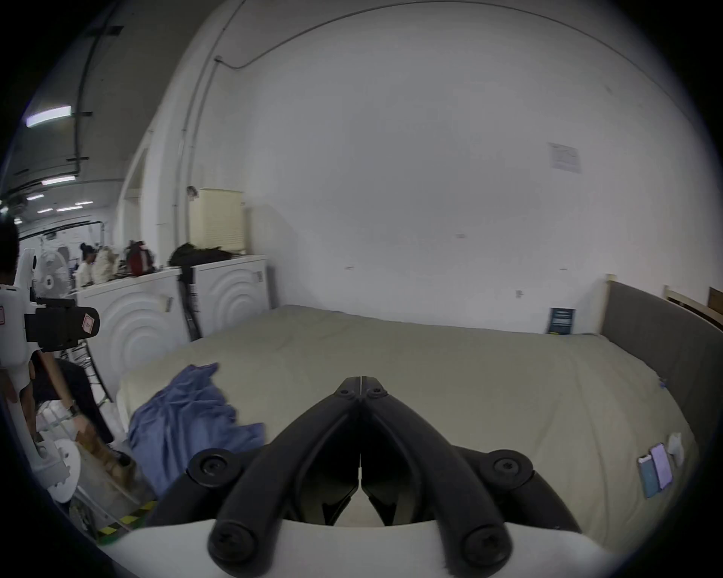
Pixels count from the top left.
Operator: Give me the range from the camera to the green bed located at (449, 371). A rough figure will do. Don't use digits.
Robot: sixty-three centimetres
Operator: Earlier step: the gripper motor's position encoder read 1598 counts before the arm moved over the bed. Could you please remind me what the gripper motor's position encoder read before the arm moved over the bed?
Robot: 1598 counts
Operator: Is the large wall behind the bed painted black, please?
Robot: No, the wall behind the bed is white.
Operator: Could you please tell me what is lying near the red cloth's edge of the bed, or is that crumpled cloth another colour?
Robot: The crumpled cloth is blue, not red.
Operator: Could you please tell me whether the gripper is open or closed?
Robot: The gripper is closed, with its fingertips touching.
